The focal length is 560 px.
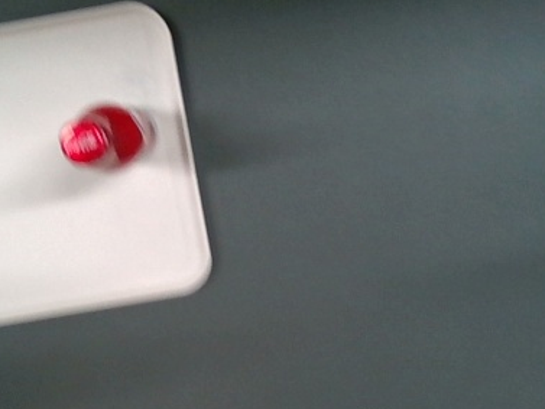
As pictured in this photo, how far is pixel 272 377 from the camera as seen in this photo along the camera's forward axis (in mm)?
558

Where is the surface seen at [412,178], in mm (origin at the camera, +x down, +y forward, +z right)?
(-24, 544, 132)

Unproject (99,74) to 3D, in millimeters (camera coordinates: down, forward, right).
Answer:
(-117, 495, -156)

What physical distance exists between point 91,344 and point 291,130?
0.930 ft

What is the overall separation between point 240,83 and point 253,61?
2.2cm

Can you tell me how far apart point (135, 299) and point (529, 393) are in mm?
420

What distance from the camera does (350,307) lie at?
556 mm

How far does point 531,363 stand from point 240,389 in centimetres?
30.1

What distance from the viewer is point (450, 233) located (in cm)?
55.7

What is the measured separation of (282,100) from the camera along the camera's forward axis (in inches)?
20.42

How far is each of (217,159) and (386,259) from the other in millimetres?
191

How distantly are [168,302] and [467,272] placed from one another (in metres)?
0.296

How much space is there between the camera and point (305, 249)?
0.542 metres

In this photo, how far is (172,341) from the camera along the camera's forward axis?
0.539 m

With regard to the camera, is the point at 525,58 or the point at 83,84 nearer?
the point at 83,84

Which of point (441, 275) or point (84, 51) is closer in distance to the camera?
point (84, 51)

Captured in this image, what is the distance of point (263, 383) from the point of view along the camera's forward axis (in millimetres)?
557

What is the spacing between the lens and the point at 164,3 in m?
0.494

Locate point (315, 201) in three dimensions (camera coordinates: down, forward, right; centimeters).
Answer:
(-0.2, 53.6, 4.0)

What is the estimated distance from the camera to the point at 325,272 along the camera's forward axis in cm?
54.7
